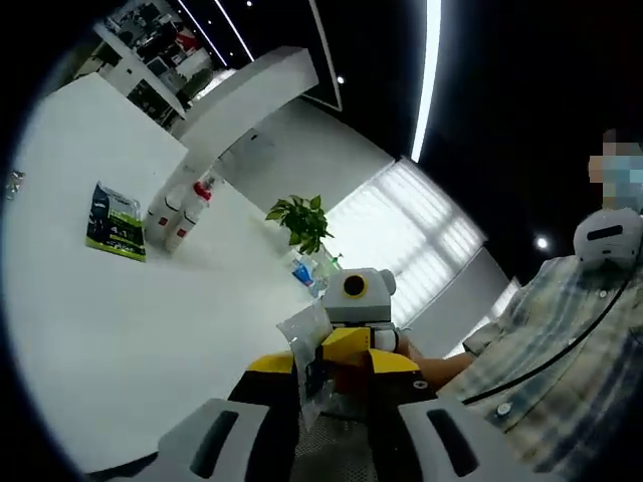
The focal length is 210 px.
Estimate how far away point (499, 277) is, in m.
2.193
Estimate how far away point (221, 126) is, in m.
2.052
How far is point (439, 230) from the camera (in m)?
2.444
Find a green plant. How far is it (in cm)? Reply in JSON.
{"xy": [302, 215], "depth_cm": 112.9}
